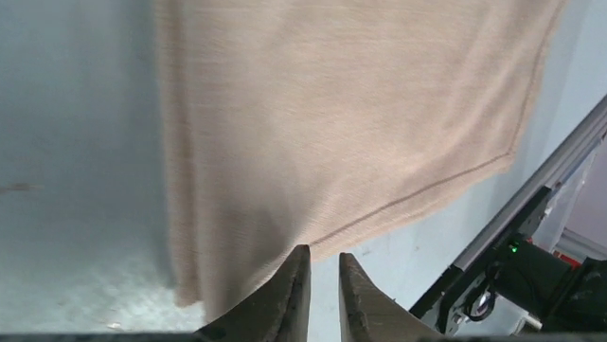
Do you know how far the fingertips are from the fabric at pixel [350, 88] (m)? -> 0.063
